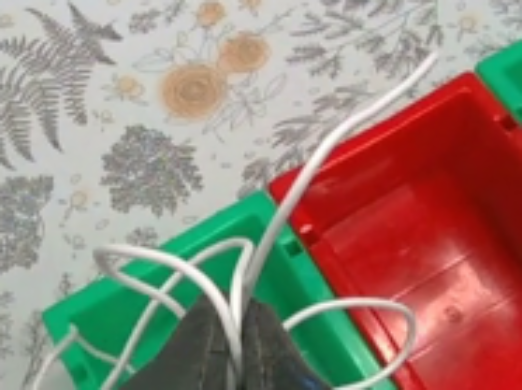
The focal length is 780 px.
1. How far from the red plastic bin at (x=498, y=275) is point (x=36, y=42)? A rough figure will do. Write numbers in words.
three hundred twenty-two millimetres
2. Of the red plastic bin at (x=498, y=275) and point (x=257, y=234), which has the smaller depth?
point (x=257, y=234)
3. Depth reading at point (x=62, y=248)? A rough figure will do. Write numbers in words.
four hundred fifty millimetres
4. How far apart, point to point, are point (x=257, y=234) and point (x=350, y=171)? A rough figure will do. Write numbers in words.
sixty-one millimetres
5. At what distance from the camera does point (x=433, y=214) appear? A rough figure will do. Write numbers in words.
four hundred forty-four millimetres
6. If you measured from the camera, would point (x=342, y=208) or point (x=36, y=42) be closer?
point (x=342, y=208)
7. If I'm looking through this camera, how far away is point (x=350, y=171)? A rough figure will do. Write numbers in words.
three hundred ninety-four millimetres
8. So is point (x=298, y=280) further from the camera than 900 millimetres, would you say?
no
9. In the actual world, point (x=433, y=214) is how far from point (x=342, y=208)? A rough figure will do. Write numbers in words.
fifty-five millimetres
